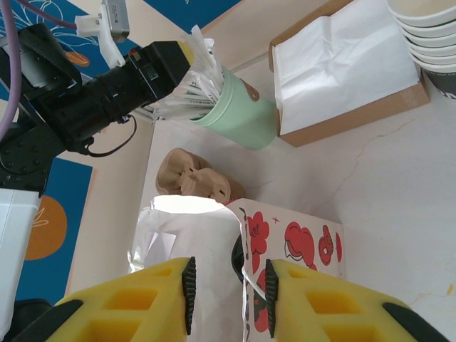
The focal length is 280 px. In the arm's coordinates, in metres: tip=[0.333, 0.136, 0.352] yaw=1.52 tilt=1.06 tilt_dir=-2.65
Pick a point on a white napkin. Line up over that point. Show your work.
White napkin: pixel (347, 60)
Where the gripper would land: (425, 279)
Gap right in the picture ~ -0.027 m
Gap up in the picture ~ 0.310 m
Picture right, in the arm's axes = (cos(yaw), sin(yaw)) = (cos(1.52), sin(1.52)) = (0.051, 0.999)
Picture up, in the arm's axes = (-sin(yaw), cos(yaw)) = (-0.999, 0.051)
Move = gap right * picture right + gap up * picture up = -0.027 * (0.051, 0.999) + 0.310 * (-0.999, 0.051) = (-0.311, -0.011) m
New position = tip + move = (0.333, 0.136) + (-0.311, -0.011) = (0.022, 0.125) m
Length of the move = sqrt((-0.311)**2 + (-0.011)**2) = 0.311 m
Lined up before the move (within 0.02 m)? 0.311 >= 0.02, so no
